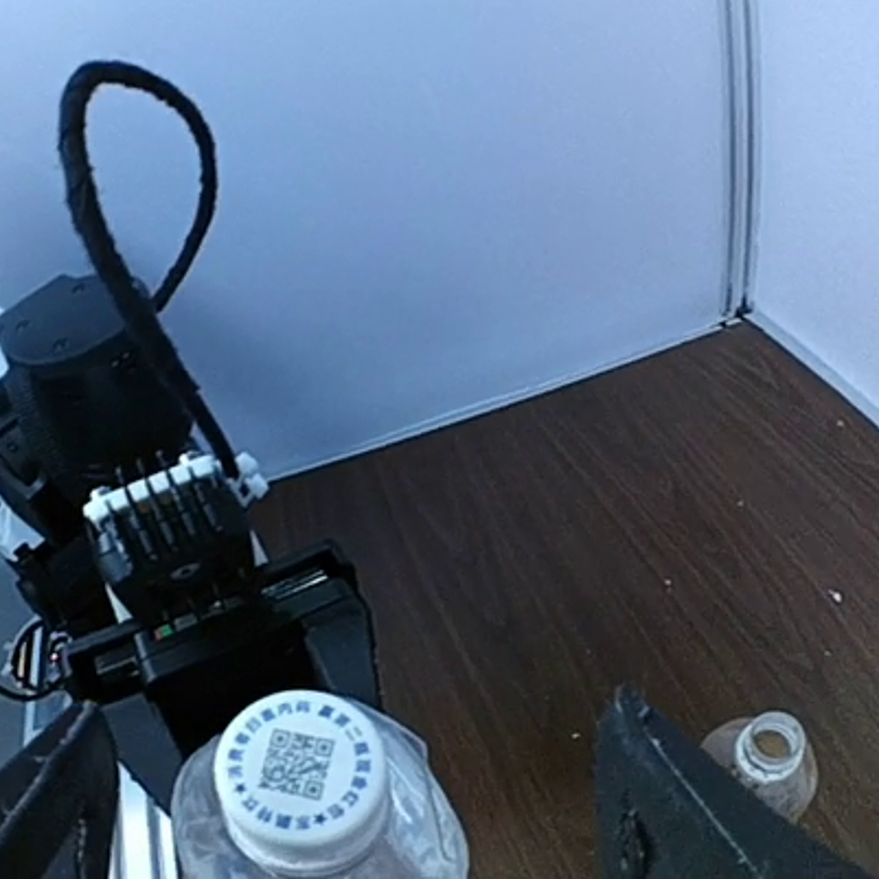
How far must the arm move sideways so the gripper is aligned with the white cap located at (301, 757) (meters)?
Left by 0.009 metres.

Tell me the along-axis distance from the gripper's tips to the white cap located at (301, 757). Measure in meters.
0.012 metres.

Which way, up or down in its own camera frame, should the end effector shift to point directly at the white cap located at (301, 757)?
Down.

